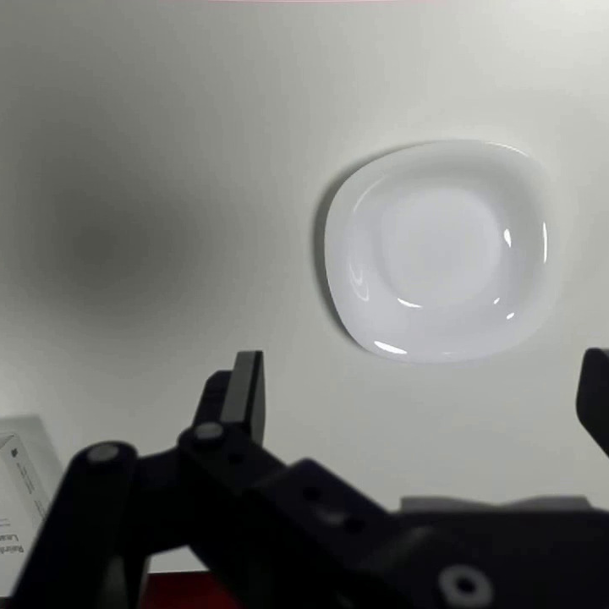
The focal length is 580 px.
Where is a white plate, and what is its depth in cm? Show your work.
Pixel: (442, 249)
Endpoints: (322, 268), (548, 237)
Size in the image = sqrt((548 - 322)^2 + (268 - 237)^2) = 228 px
True size: about 21.3 cm
Depth = focal length * true size / size in the image = 580 * 21.3 / 228 = 54.2 cm
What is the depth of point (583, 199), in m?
0.530
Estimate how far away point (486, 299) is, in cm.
57.3
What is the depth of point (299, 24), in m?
0.497
